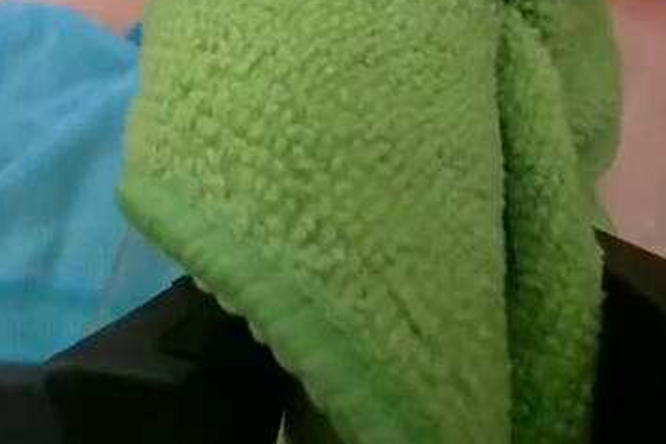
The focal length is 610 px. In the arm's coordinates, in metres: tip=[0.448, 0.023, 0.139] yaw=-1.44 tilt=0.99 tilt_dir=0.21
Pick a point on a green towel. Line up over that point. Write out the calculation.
Green towel: pixel (373, 143)
Going straight down, the gripper lands at: (414, 245)
Error right in the picture ≈ -0.003 m
Error up in the picture ≈ -0.010 m (measured in the arm's xy plane; from this camera angle, the point appears above the landing spot)
Picture right, in the arm's axes = (cos(yaw), sin(yaw)) = (cos(-1.44), sin(-1.44)) = (0.130, -0.991)
Picture up, in the arm's axes = (-sin(yaw), cos(yaw)) = (0.991, 0.130)
Move = error right × picture right + error up × picture up = -0.003 × (0.130, -0.991) + (-0.010) × (0.991, 0.130) = (-0.010, 0.002) m
Goal = tip + move = (0.448, 0.023) + (-0.010, 0.002) = (0.438, 0.025) m
Length of the move = √((-0.010)² + 0.002²) = 0.010 m
Lined up before moving (within 0.02 m)? 0.010 < 0.02, so yes
